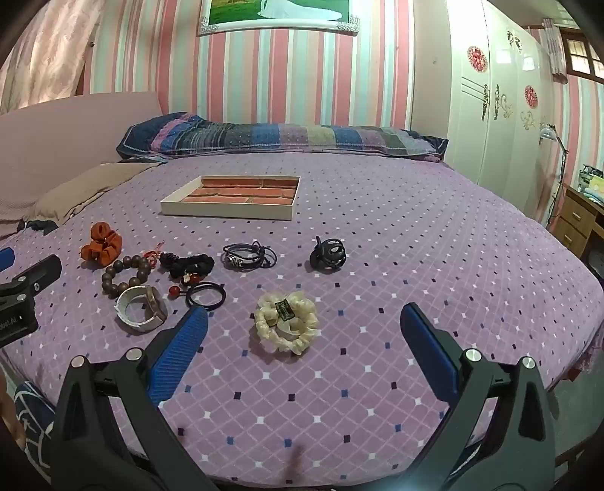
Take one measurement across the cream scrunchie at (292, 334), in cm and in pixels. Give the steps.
Physical size ~ 6.5 cm
Opposite edges: (255, 325), (317, 322)
Size in the image = sqrt((317 - 255)**2 + (325 - 322)**2) = 62 px
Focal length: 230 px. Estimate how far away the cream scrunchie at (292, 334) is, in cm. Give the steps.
Depth = focal length * physical size / size in the image = 230 * 6.5 / 62 = 24.1 cm
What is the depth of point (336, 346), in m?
0.242
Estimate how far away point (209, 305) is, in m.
0.274
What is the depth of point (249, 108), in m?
1.705
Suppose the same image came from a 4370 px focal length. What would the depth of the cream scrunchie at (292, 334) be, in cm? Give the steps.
Depth = focal length * physical size / size in the image = 4370 * 6.5 / 62 = 458.1 cm
